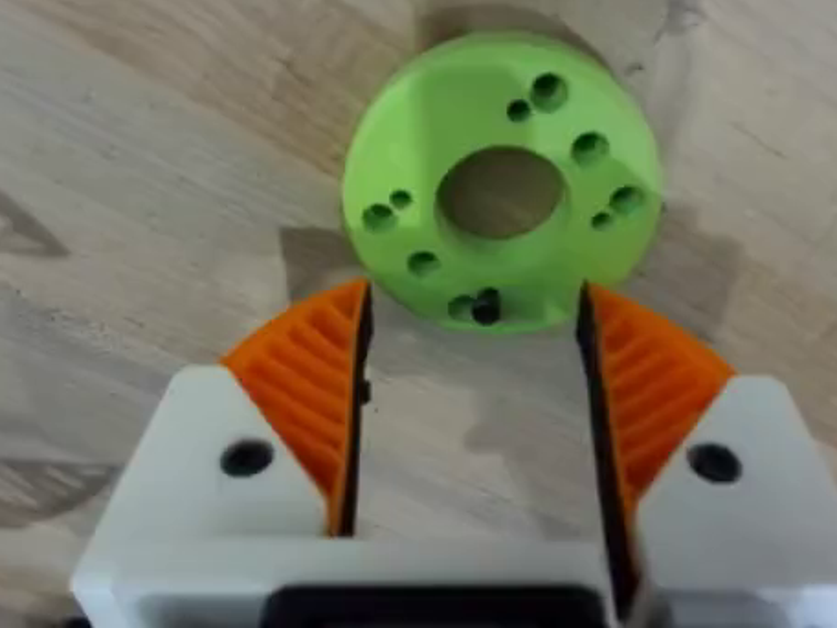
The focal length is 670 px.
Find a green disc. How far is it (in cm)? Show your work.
Pixel: (502, 89)
Endpoints: (344, 182), (661, 182)
Apparent size = 661 - 344 = 317 px
Real size ~ 8.7 cm
Distance = focal length * real size / apparent size = 670 * 8.7 / 317 = 18.4 cm
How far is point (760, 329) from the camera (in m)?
0.234
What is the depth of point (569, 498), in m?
0.280
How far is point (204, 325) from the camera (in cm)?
22.9
